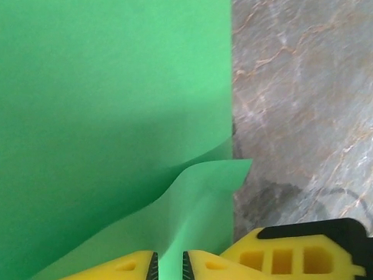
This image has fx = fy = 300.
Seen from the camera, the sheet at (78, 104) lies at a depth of 2.8 in.
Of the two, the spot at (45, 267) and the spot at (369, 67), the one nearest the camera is the spot at (45, 267).
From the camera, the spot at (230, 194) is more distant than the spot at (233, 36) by 1.1 in.
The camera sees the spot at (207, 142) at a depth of 4.1 in.
